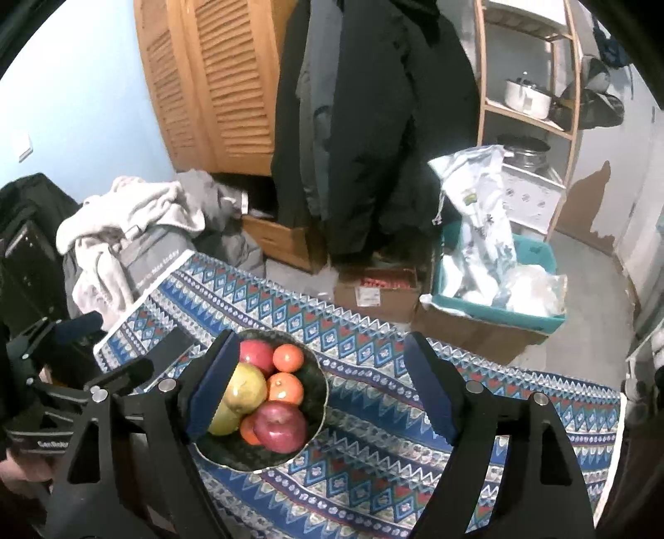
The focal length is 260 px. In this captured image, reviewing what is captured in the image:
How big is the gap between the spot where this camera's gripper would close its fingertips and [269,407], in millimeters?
224

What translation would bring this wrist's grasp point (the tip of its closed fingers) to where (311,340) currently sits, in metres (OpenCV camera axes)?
(-0.018, 0.091, 0.311)

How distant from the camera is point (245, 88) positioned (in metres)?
0.595

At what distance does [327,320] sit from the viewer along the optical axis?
0.455 metres

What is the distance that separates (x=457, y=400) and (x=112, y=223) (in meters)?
0.770

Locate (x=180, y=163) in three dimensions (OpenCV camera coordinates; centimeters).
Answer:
(-66.6, -49.4, 100.8)

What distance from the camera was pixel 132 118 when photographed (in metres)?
0.767

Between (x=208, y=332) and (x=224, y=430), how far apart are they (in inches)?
9.03

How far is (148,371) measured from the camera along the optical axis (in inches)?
5.05

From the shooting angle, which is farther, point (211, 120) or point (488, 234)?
point (211, 120)

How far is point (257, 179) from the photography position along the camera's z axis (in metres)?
1.088

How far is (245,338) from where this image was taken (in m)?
0.410

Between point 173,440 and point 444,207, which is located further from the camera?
point 444,207

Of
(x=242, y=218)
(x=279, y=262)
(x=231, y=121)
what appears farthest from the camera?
(x=279, y=262)

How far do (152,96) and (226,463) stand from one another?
1336 mm

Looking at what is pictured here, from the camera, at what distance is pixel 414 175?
540mm

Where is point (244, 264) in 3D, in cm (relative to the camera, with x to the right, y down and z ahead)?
(-31.6, -1.5, 102.2)

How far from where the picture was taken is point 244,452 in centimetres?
30.5

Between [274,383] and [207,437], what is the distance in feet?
0.525

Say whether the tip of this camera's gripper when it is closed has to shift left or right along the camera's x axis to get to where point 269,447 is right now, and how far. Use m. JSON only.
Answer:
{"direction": "left", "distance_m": 0.065}

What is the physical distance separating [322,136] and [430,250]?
0.394 m

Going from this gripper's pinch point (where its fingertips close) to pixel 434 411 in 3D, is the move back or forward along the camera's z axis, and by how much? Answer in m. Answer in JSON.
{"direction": "back", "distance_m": 0.055}

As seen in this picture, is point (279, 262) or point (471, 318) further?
point (279, 262)

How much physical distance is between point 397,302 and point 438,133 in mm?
507

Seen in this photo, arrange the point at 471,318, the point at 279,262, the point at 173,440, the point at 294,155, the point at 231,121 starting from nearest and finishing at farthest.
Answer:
the point at 173,440
the point at 471,318
the point at 294,155
the point at 231,121
the point at 279,262

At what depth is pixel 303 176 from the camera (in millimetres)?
621

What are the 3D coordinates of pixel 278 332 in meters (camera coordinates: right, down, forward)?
(-0.071, 0.108, 0.417)
